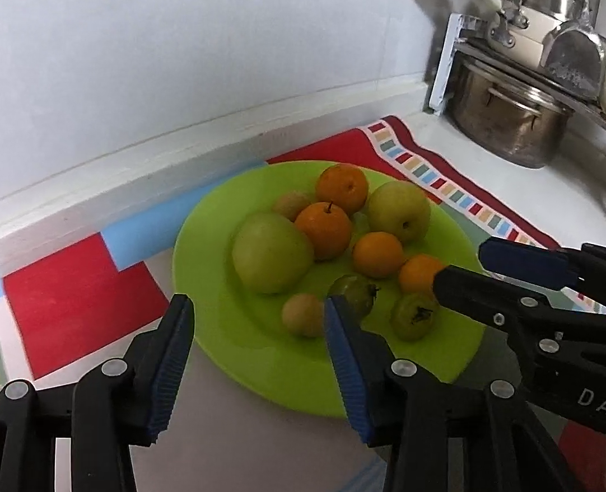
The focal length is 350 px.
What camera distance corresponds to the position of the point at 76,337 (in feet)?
0.57

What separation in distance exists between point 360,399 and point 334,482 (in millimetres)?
109

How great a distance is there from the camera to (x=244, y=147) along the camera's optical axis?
0.29 meters

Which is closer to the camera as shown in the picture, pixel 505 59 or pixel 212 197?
pixel 212 197

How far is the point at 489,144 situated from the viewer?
42.7 cm

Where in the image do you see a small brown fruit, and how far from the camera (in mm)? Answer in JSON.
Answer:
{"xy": [303, 314], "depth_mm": 189}

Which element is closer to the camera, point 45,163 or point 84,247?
point 45,163

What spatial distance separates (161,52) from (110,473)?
238 mm

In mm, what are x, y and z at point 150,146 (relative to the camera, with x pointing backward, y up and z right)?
(-234, 75, -114)

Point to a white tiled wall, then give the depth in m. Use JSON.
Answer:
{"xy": [95, 60], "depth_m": 0.164}

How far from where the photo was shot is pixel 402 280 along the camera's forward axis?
0.22 meters

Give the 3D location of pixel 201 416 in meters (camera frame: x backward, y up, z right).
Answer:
(-0.163, -0.093, -0.051)

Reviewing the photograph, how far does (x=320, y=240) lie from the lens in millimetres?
228

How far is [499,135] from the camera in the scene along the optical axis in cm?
40.7

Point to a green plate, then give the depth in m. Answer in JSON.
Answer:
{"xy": [218, 340], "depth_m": 0.179}

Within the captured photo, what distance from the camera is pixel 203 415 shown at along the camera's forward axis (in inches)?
6.44

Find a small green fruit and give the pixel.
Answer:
[355,293]

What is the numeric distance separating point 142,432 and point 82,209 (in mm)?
199

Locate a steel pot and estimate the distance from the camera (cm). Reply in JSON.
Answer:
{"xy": [507, 118], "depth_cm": 38.5}

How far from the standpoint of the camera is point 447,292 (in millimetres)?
142

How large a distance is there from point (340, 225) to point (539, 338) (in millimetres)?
158

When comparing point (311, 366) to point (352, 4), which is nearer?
point (311, 366)
